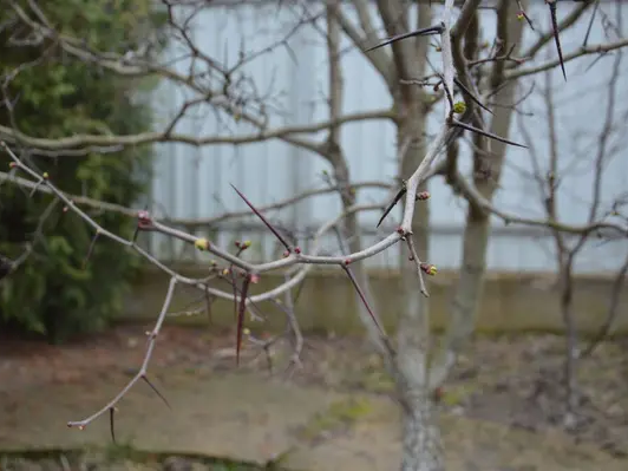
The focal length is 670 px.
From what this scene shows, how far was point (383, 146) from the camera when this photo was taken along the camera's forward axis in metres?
6.44

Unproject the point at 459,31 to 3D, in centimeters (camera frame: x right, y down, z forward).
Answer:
(38, -53, 176)

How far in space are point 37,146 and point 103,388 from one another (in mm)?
1900

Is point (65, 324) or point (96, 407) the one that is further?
point (65, 324)

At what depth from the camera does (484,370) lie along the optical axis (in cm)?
513

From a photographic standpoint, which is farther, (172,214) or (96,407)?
(172,214)

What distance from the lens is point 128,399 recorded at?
437 centimetres

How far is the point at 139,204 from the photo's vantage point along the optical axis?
6.13 m

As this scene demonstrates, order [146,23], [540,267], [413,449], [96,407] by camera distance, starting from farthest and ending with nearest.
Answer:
[540,267] > [146,23] > [96,407] > [413,449]

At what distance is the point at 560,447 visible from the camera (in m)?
3.80

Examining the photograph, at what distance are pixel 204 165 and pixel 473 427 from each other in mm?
3852

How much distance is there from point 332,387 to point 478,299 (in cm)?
187

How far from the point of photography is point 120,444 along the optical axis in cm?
368

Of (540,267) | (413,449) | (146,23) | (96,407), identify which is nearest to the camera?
(413,449)

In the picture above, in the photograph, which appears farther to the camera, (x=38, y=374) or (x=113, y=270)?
(x=113, y=270)

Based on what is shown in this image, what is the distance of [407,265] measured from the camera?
320 centimetres

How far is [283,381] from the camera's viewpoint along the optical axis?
4.94 m

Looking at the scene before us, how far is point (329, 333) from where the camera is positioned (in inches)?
245

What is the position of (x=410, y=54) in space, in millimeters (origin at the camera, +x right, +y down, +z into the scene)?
(409, -768, 2856)

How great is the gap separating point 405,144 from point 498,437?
2.03 m

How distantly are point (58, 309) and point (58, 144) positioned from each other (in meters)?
2.84

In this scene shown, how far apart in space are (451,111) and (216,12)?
5.77 meters

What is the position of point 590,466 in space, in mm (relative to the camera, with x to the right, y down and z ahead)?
(1469, 1228, 3567)
